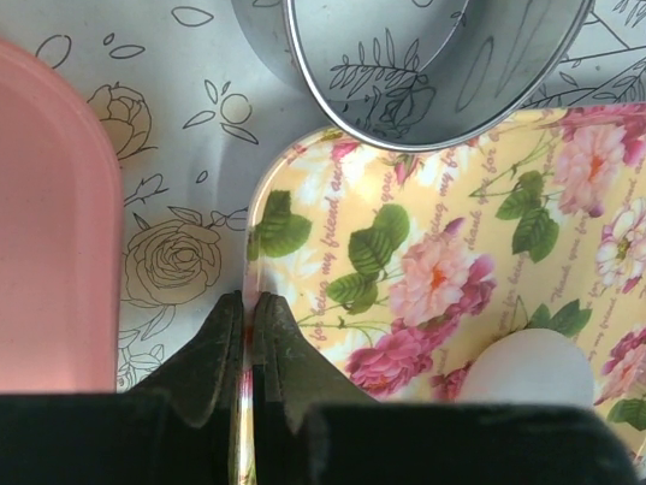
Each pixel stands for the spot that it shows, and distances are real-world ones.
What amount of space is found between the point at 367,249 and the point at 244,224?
1.53 inches

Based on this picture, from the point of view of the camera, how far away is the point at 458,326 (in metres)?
0.19

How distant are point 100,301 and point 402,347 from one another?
10.1cm

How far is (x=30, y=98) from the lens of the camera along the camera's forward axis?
0.328 feet

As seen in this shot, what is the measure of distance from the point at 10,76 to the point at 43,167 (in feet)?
0.07

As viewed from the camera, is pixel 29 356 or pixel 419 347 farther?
pixel 419 347

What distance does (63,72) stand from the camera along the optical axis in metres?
0.10

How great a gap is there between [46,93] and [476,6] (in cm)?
10.7

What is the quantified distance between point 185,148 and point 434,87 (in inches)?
2.61

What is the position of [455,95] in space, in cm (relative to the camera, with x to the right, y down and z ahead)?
(3.2, -3.6, 13.1)

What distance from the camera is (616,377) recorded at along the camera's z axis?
0.842 ft

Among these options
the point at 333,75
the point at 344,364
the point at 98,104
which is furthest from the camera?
the point at 344,364

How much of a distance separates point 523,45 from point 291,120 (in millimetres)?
56

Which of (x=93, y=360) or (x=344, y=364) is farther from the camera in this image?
(x=344, y=364)

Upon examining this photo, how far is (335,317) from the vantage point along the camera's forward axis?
16.2cm

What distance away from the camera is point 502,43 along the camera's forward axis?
0.419ft

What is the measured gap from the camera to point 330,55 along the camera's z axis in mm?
129

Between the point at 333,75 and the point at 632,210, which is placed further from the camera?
the point at 632,210

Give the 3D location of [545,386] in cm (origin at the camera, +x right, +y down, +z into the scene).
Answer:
(8.1, 5.3, 20.1)

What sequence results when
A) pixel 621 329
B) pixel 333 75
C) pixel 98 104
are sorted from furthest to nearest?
pixel 621 329
pixel 333 75
pixel 98 104

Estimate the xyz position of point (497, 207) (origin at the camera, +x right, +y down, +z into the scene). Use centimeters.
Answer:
(5.5, -1.1, 17.2)

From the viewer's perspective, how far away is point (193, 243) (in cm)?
13.5

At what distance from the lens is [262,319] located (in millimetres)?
115
